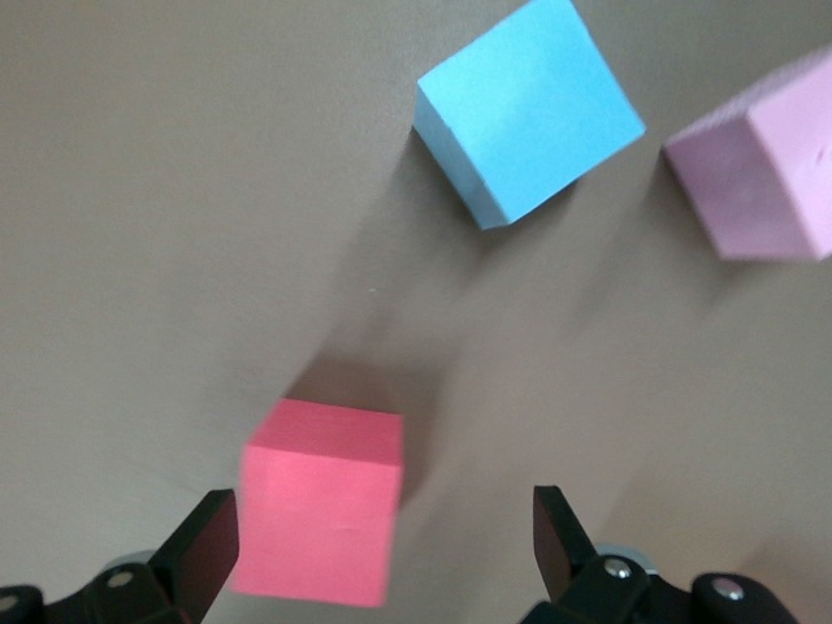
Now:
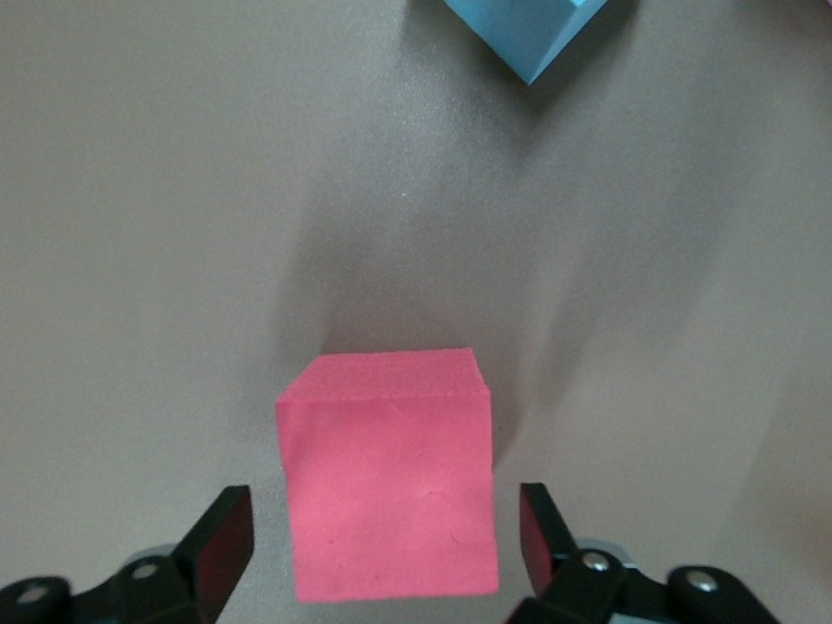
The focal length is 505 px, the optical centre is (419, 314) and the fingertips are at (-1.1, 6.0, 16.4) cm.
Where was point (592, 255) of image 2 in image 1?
[504, 361]
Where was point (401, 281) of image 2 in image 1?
[356, 354]
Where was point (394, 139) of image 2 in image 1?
[373, 247]
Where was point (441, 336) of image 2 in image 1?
[380, 400]
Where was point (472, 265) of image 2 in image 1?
[414, 352]
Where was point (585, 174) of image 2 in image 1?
[512, 303]
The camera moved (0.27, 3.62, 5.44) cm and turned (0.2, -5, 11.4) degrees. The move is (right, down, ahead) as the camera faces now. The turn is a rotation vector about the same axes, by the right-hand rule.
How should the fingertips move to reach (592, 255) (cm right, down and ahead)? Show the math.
Same point in image 1: (504, 361)
Lens distortion: small
Without the rotation = (504, 361) rotated by (-0.2, 5, -11.4) degrees = (558, 341)
Shift in y = 341 - 255 = 86 px
Pixels from centre = 341 - 314 = 27 px
Depth = (focal length * move down - pixels from centre * move ahead) / shift = (505 * 3.62 - 27 * 5.44) / 86 = (1828.1 - 146.88) / 86 = 1681.22 / 86 = 19.5 cm
Right of the camera = (x - centre x) * depth / focal length = (592 - 419) * 19.5 / 505 = 6.7 cm
Down from the camera = (y - centre y) * depth / focal length = (255 - 314) * 19.5 / 505 = -2.3 cm
From the fingertips = (right, down, depth) - fingertips = (6.7, -2.3, 19.5) - (-1.1, 6.0, 16.4) = (7.8, -8.3, 3.1) cm
Between the fingers? no
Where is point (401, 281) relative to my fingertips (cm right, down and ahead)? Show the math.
Same point in image 1: (356, 354)
Lens distortion: small
Without the rotation = (356, 354) rotated by (-0.2, 5, -11.4) degrees = (409, 363)
Shift in y = 363 - 281 = 82 px
Pixels from centre = 363 - 314 = 49 px
Depth = (focal length * move down - pixels from centre * move ahead) / shift = (505 * 3.62 - 49 * 5.44) / 82 = (1828.1 - 266.56) / 82 = 1561.54 / 82 = 19.0 cm
Right of the camera = (x - centre x) * depth / focal length = (401 - 419) * 19.0 / 505 = -0.7 cm
Down from the camera = (y - centre y) * depth / focal length = (281 - 314) * 19.0 / 505 = -1.2 cm
From the fingertips = (right, down, depth) - fingertips = (-0.7, -1.2, 19.0) - (-1.1, 6.0, 16.4) = (0.4, -7.2, 2.6) cm
Between the fingers? no
